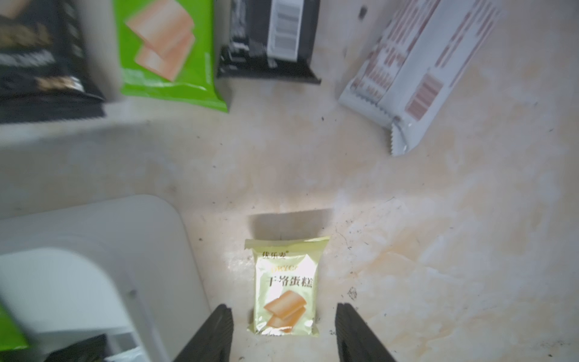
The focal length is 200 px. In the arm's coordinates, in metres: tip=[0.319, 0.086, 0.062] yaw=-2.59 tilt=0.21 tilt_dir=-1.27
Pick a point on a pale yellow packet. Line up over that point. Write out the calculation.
Pale yellow packet: pixel (286, 285)
Going straight down, the gripper lands at: (283, 258)
Error right in the image ~ 0.002 m
Error up in the image ~ -0.019 m
Image right, in the arm's axes = (cos(yaw), sin(yaw)) = (cos(-2.59), sin(-2.59)) = (-0.852, -0.524)
Image up, in the arm's axes = (-sin(yaw), cos(yaw)) = (0.524, -0.852)
Move = error right * image right + error up * image up = 0.002 * (-0.852, -0.524) + (-0.019) * (0.524, -0.852) = (-0.012, 0.015) m
New position = tip + move = (0.319, 0.086) + (-0.012, 0.015) = (0.307, 0.101) m
Distance to move = sqrt((-0.012)**2 + 0.015**2) = 0.019 m
Lined up to begin with (within 0.02 m)? 0.019 < 0.02, so yes
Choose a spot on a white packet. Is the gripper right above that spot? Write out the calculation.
White packet: pixel (417, 62)
Going straight down, the gripper lands at: (283, 258)
Error right in the image ~ 0.067 m
Error up in the image ~ 0.105 m
Image right, in the arm's axes = (cos(yaw), sin(yaw)) = (cos(-2.59), sin(-2.59)) = (-0.852, -0.524)
Image up, in the arm's axes = (-sin(yaw), cos(yaw)) = (0.524, -0.852)
Move = error right * image right + error up * image up = 0.067 * (-0.852, -0.524) + 0.105 * (0.524, -0.852) = (-0.002, -0.125) m
New position = tip + move = (0.319, 0.086) + (-0.002, -0.125) = (0.317, -0.039) m
Distance to move = sqrt((-0.002)**2 + (-0.125)**2) = 0.125 m
Lined up (within 0.02 m)? 0.125 >= 0.02, so no
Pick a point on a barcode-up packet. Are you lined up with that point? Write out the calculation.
Barcode-up packet: pixel (275, 41)
Going straight down, the gripper lands at: (283, 258)
Error right in the image ~ -0.005 m
Error up in the image ~ 0.111 m
Image right, in the arm's axes = (cos(yaw), sin(yaw)) = (cos(-2.59), sin(-2.59)) = (-0.852, -0.524)
Image up, in the arm's axes = (-sin(yaw), cos(yaw)) = (0.524, -0.852)
Move = error right * image right + error up * image up = -0.005 * (-0.852, -0.524) + 0.111 * (0.524, -0.852) = (0.062, -0.092) m
New position = tip + move = (0.319, 0.086) + (0.062, -0.092) = (0.381, -0.006) m
Distance to move = sqrt(0.062**2 + (-0.092)**2) = 0.111 m
Lined up (within 0.02 m)? 0.111 >= 0.02, so no
